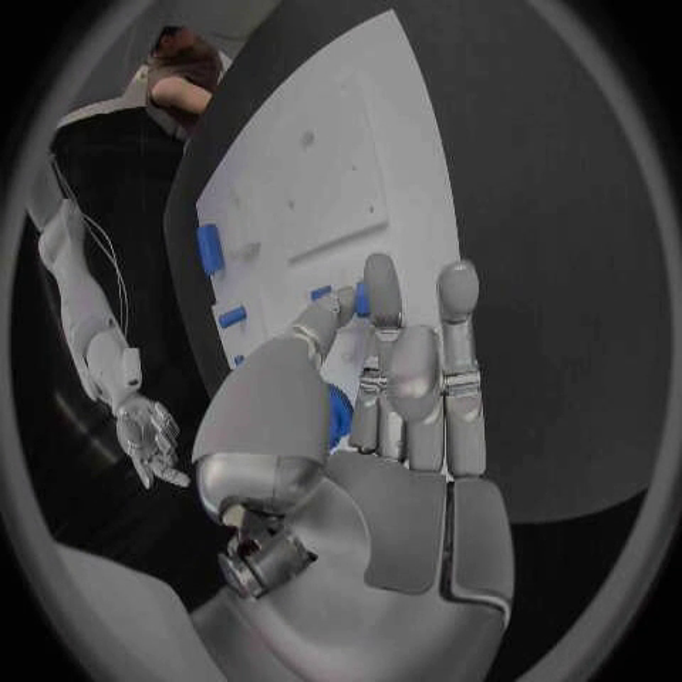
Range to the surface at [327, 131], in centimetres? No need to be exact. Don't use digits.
thirteen centimetres
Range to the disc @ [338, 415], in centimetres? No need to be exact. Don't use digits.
twenty-one centimetres
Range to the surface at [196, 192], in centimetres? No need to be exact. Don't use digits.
twenty-eight centimetres
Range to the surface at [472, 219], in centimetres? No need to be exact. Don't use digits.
eleven centimetres
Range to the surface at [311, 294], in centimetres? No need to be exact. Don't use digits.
sixteen centimetres
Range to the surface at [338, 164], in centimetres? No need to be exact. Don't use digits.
thirteen centimetres
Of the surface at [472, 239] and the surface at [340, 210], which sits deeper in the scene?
the surface at [340, 210]
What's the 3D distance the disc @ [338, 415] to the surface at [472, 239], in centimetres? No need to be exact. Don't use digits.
nineteen centimetres
